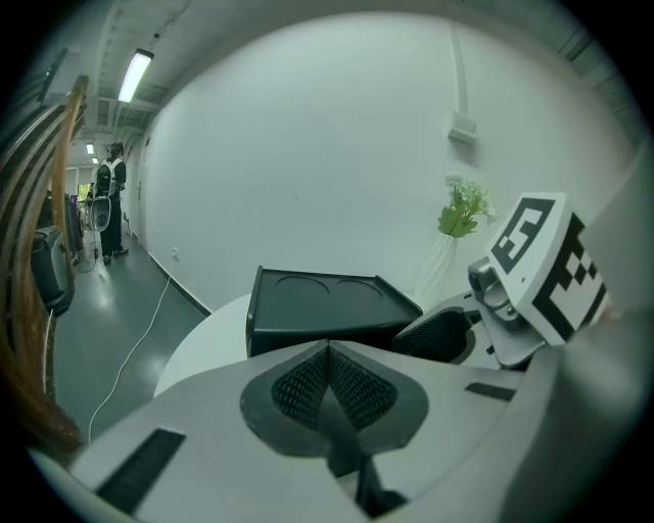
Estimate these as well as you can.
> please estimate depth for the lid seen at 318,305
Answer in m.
0.201 meters.
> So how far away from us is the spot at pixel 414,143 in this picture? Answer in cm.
38.8 centimeters.
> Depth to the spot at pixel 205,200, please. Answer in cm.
79.6 centimeters.
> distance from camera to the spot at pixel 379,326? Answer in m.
0.184 meters.
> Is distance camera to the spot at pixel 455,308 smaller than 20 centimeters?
Yes.
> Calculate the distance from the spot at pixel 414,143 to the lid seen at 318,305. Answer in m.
0.576 meters.
